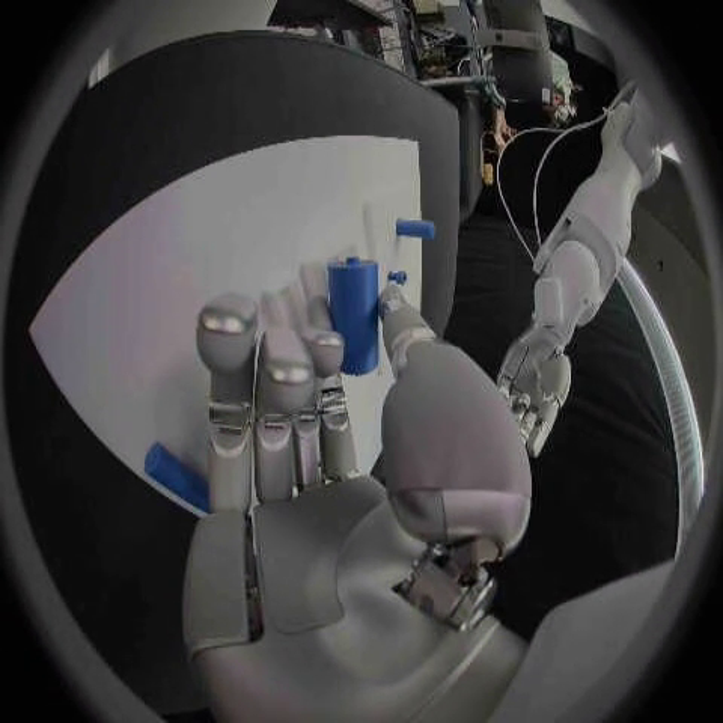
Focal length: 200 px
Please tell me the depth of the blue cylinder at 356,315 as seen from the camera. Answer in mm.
126 mm.
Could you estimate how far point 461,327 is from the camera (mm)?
1160 mm.
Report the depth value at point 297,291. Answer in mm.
133 mm.
